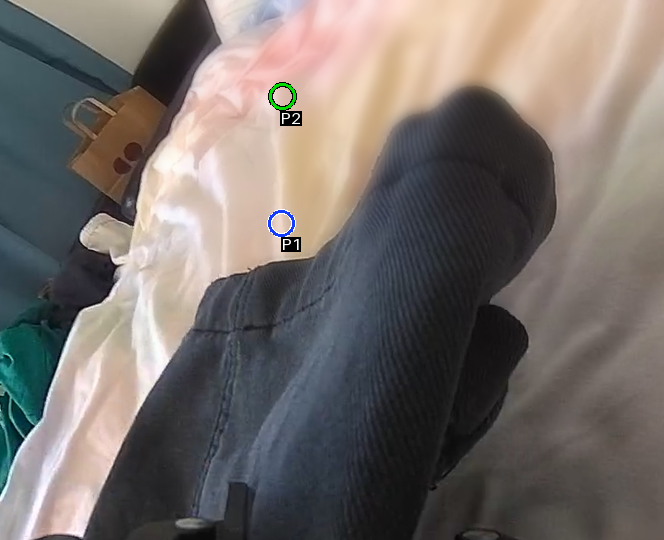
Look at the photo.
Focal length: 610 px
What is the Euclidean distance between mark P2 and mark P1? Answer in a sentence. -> The actual distance between mark P2 and mark P1 is close to 196 millimetres.
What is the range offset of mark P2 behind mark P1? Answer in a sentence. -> Behind mark P1, at a greater camera distance, sits mark P2, by 154 millimetres.
